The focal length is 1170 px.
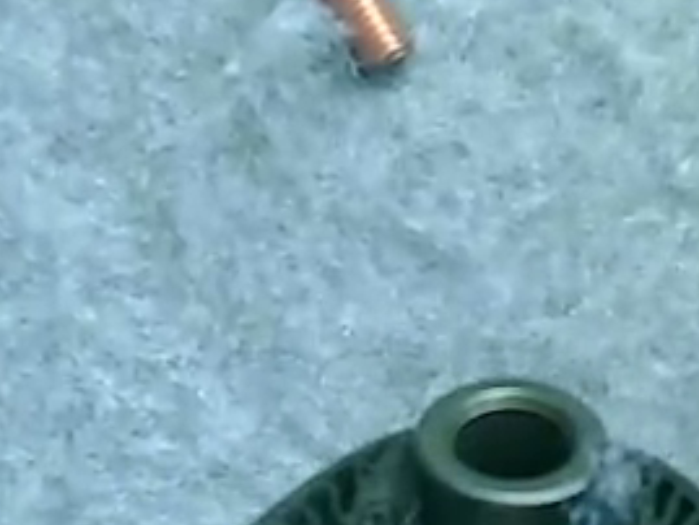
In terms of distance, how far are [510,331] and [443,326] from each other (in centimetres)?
1.1

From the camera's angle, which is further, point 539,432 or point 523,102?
point 523,102

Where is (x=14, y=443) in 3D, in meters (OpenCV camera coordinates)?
(-0.050, 0.028, 0.193)

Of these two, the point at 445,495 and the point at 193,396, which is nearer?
the point at 445,495

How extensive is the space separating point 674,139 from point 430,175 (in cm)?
3.9

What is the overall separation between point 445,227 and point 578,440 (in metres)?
0.071

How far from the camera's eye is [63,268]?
0.192 metres

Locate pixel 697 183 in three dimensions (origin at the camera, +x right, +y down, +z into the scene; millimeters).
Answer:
(55, -13, 181)

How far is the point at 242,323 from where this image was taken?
0.189 meters

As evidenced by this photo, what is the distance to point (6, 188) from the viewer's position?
0.192 m

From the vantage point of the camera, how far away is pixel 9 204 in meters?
0.192

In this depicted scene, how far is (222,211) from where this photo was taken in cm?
18.9

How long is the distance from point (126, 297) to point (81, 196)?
17 mm

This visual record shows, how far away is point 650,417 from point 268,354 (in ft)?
0.201

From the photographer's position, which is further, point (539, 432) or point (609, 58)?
point (609, 58)

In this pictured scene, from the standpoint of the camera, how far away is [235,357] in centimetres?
18.9

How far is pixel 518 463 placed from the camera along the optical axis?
0.423ft

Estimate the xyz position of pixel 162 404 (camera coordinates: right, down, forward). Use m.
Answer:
(-0.028, 0.022, 0.191)

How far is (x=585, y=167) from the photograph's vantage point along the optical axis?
0.183m

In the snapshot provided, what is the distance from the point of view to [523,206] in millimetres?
184

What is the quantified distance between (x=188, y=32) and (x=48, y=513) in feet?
0.253
